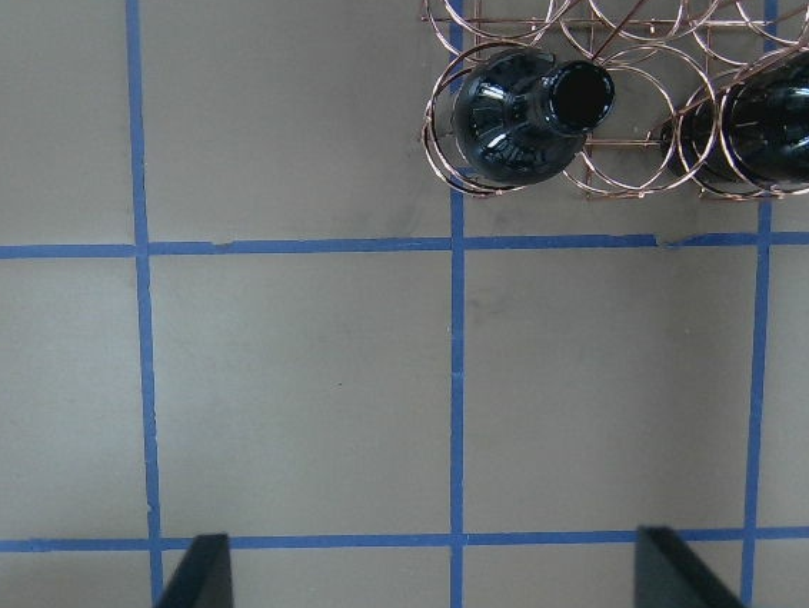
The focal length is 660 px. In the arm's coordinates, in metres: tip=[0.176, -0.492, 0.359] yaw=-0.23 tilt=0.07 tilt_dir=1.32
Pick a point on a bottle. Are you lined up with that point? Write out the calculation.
Bottle: at (520, 139)
Spot straight below the gripper: (395, 355)
Gap right in the image ≈ 0.061 m
Gap up in the image ≈ 0.129 m
Image right, in the arm's axes = (cos(yaw), sin(yaw)) = (cos(-0.23), sin(-0.23)) = (0.974, -0.228)
Image up, in the arm's axes = (-sin(yaw), cos(yaw)) = (0.228, 0.974)
Move = gap right × image right + gap up × image up = 0.061 × (0.974, -0.228) + 0.129 × (0.228, 0.974) = (0.089, 0.112) m
New position = tip + move = (0.176, -0.492) + (0.089, 0.112) = (0.265, -0.380) m
Length of the move = √(0.089² + 0.112²) = 0.143 m
Lined up (within 0.02 m)? 0.143 ≥ 0.02, so no
